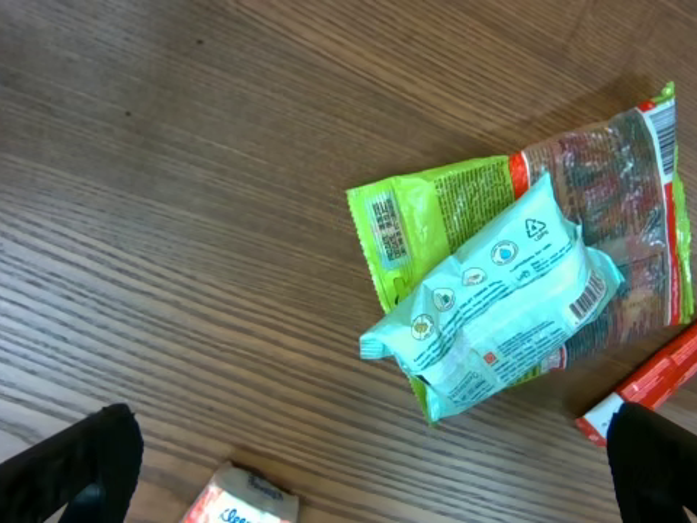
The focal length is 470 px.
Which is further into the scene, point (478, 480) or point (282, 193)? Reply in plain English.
Out of point (478, 480) and point (282, 193), the one further from the camera is point (478, 480).
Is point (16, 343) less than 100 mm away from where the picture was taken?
no
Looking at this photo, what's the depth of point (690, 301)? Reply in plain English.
From where the picture was taken, point (690, 301) is about 274 mm away.
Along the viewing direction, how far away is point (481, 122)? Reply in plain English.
Looking through the camera, point (481, 122) is about 238 mm away.
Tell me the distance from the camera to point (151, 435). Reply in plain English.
The distance from the camera to point (151, 435) comes out to 263 mm.
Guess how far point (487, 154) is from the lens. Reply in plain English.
In this image, the depth of point (487, 154) is roughly 242 mm.
